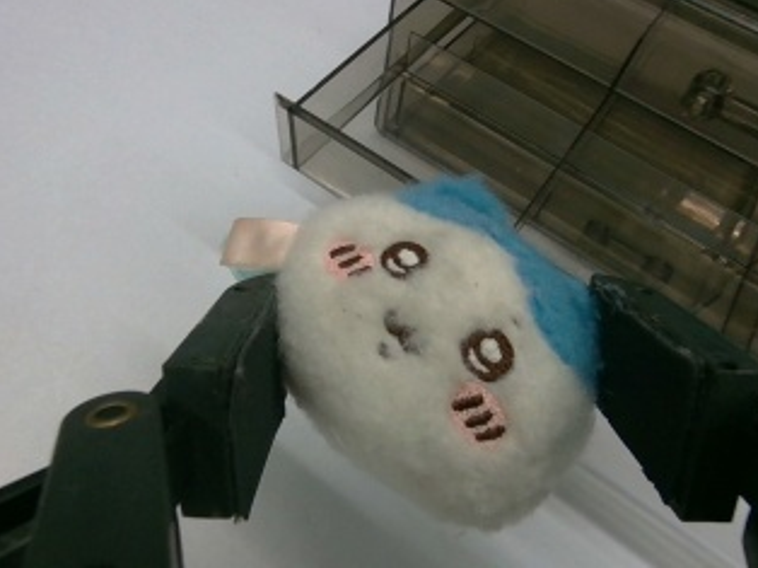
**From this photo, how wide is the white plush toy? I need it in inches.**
2 inches

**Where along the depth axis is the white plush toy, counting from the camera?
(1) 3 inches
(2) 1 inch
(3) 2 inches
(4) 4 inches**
1

